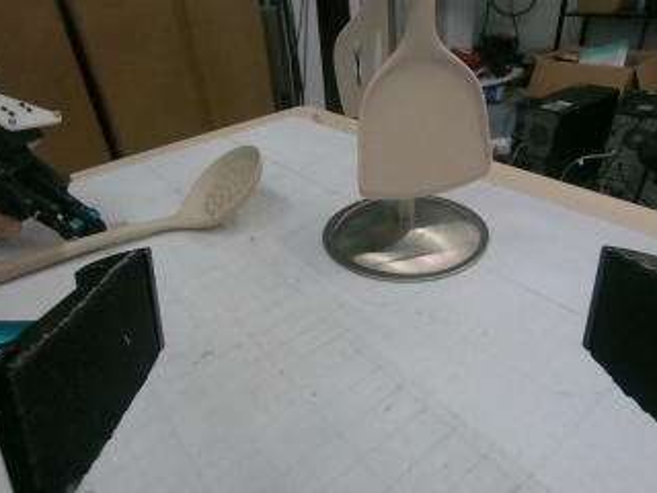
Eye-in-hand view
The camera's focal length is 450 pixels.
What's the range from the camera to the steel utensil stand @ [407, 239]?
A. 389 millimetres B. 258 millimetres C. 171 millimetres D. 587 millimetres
A

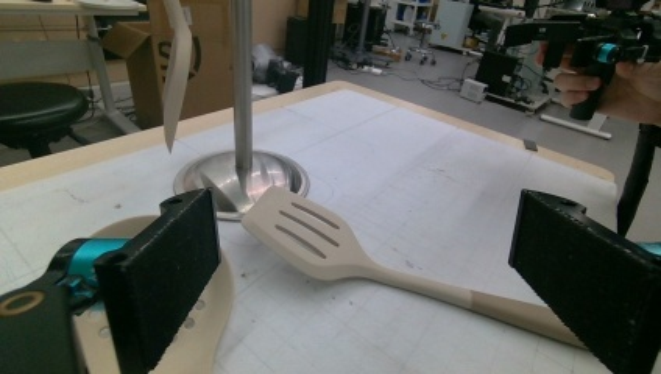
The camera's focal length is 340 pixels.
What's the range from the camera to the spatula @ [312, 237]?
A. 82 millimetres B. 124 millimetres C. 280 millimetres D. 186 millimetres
C

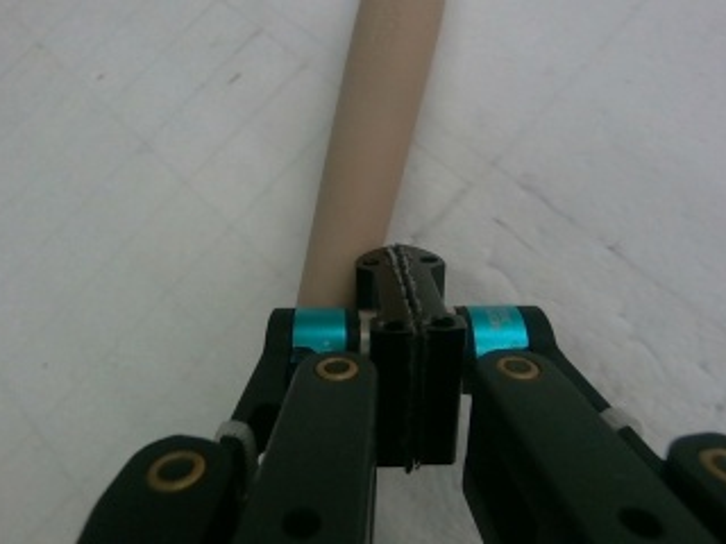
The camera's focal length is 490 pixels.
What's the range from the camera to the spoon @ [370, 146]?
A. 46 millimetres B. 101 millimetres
B

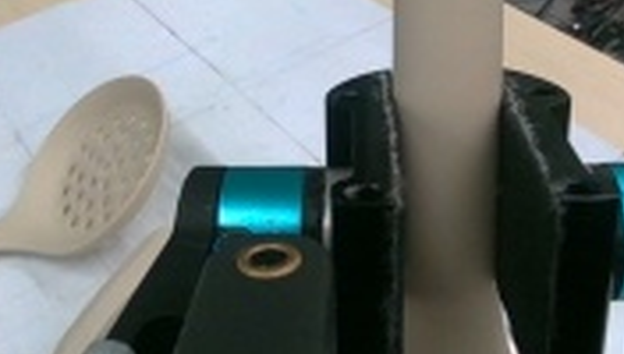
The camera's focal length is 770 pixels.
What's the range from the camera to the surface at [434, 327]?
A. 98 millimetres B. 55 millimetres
A

